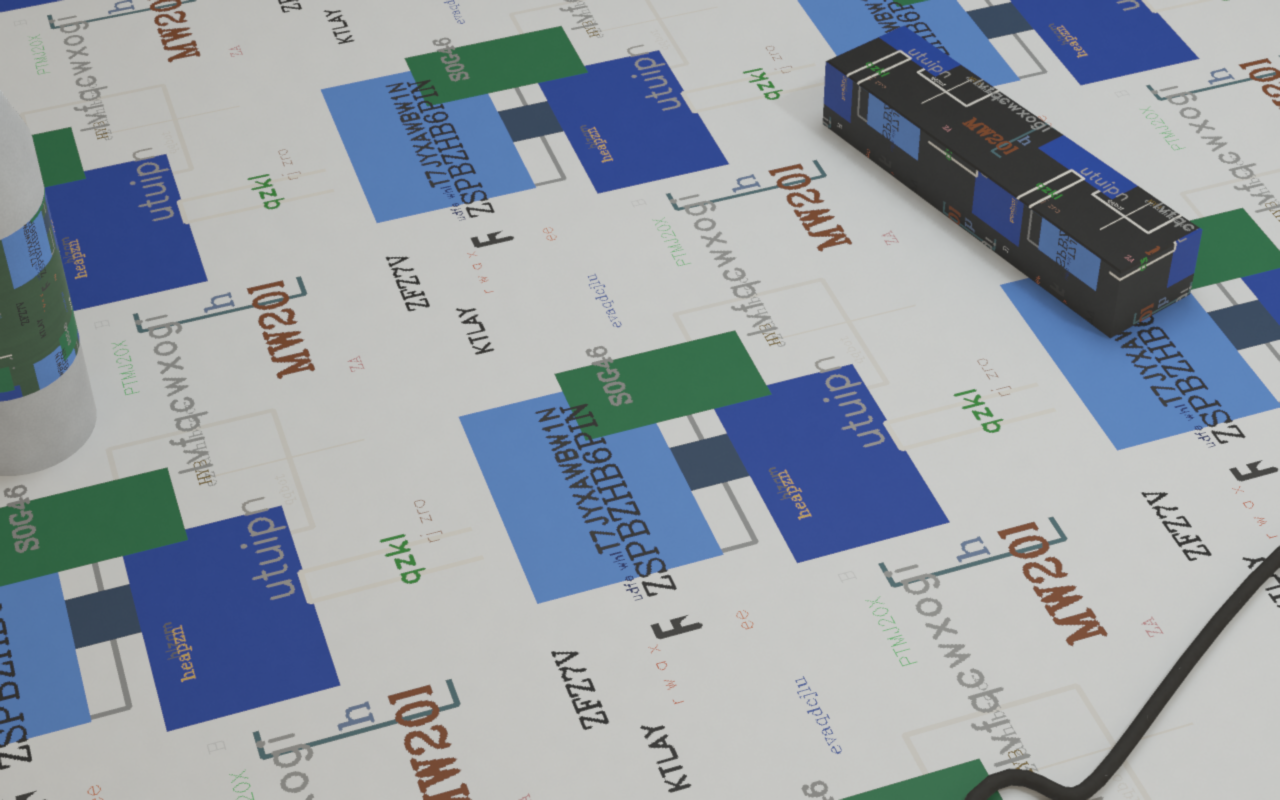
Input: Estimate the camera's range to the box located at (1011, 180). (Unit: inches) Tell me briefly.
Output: That's 39.5 inches.
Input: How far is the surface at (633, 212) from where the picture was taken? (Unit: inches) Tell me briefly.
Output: It's 41.4 inches away.
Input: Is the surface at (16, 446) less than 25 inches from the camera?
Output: nope
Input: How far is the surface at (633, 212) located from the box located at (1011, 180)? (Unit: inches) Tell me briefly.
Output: Around 6.6 inches.
